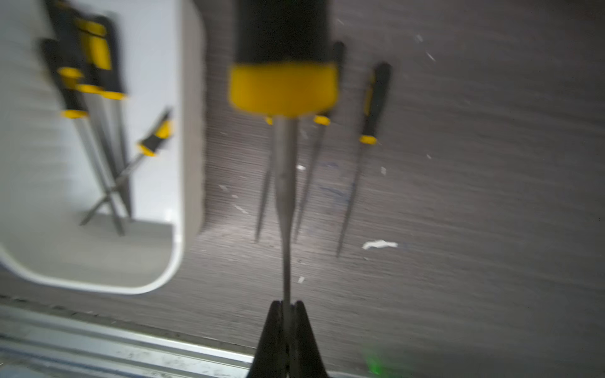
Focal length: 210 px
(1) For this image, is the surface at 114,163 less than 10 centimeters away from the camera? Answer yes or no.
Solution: No
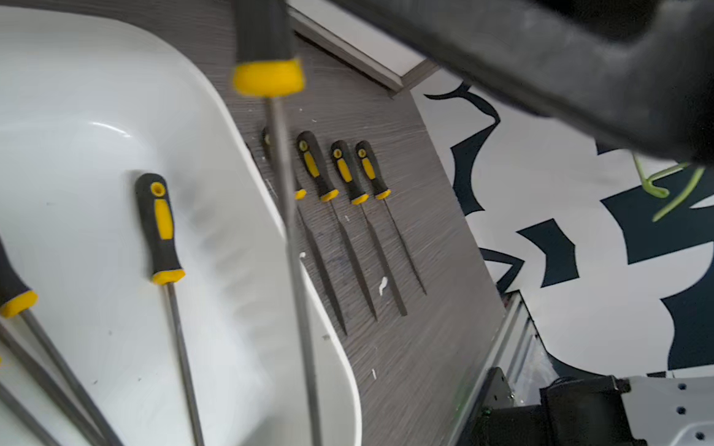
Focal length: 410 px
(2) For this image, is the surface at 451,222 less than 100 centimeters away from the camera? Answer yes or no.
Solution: Yes
